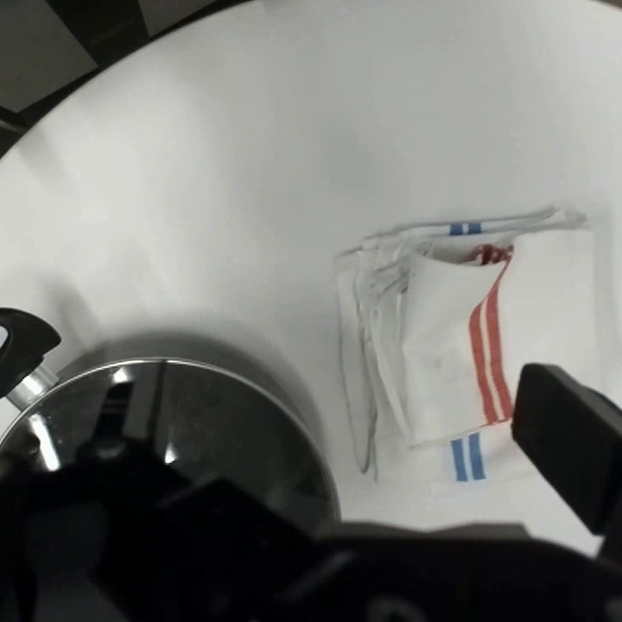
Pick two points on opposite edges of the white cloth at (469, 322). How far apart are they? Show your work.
True span: about 21.7 cm
Edge pixels: (456, 222), (490, 479)
Apparent span = sqrt((490 - 456)^2 + (479 - 222)^2) = 259 px
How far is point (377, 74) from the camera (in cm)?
48.1
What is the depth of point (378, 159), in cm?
49.4
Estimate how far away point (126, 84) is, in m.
0.486
